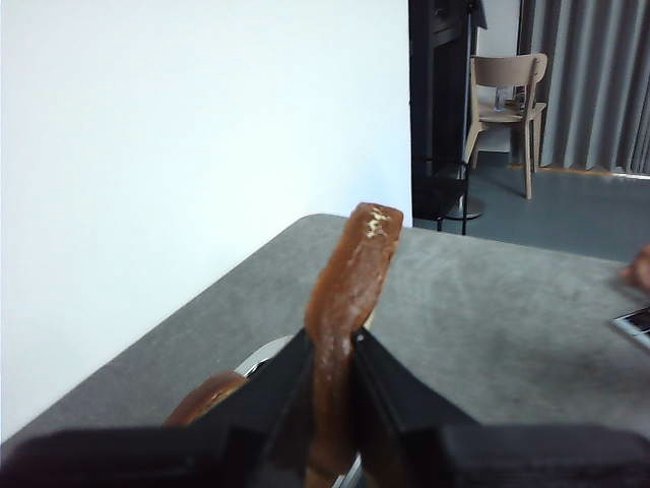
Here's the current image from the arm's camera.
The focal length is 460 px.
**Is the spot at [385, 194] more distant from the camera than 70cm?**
yes

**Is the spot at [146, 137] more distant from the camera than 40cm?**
yes

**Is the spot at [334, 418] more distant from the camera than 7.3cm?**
yes

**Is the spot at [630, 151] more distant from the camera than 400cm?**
no

